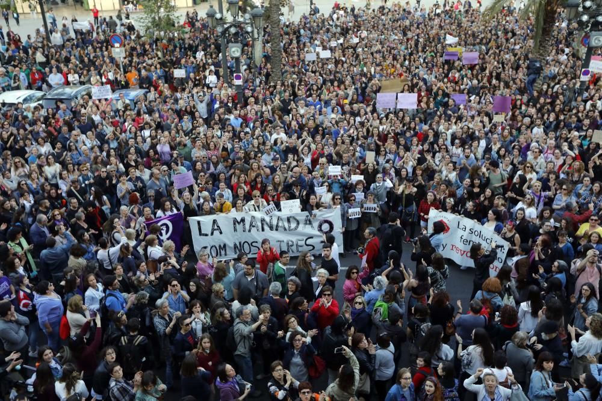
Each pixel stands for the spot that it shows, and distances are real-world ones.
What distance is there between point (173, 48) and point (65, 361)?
2176cm

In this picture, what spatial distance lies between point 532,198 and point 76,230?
7.81 meters

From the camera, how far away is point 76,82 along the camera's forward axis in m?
21.4

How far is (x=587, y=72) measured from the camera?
15648 mm

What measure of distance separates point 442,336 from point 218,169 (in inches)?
272

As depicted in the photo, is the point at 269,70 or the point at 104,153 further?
the point at 269,70

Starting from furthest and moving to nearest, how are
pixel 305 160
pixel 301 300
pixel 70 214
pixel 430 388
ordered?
pixel 305 160 → pixel 70 214 → pixel 301 300 → pixel 430 388

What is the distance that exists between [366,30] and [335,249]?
2390 centimetres

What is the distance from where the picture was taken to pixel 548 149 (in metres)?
12.1

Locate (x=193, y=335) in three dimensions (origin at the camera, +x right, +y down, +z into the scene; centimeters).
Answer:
(-133, 168, 702)

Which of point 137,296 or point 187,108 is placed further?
point 187,108

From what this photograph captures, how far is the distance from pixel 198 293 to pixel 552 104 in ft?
42.5

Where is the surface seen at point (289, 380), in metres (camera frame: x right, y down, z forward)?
(-0.12, 1.99, 6.25)

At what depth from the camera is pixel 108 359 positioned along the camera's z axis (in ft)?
20.2

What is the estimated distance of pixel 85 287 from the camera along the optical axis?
7746 mm

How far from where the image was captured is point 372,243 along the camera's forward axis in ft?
29.0

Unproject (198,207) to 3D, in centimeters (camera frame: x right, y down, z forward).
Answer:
(-198, 14, 1095)

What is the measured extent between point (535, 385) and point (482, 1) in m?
45.9

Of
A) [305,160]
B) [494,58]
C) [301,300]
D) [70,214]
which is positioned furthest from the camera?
[494,58]

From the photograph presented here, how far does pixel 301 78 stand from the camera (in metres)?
20.7

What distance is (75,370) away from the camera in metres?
6.03

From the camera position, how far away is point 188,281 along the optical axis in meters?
8.00
